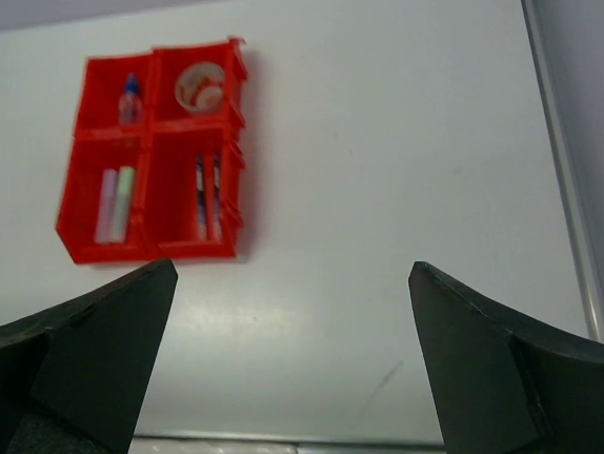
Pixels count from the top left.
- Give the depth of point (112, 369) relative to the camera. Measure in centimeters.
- 10.6 centimeters
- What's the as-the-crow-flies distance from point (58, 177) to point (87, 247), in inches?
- 7.1 inches
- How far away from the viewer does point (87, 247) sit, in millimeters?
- 570 millimeters
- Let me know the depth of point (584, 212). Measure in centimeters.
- 52.2 centimeters
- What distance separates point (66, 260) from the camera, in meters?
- 0.623 meters
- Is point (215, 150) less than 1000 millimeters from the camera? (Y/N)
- Y
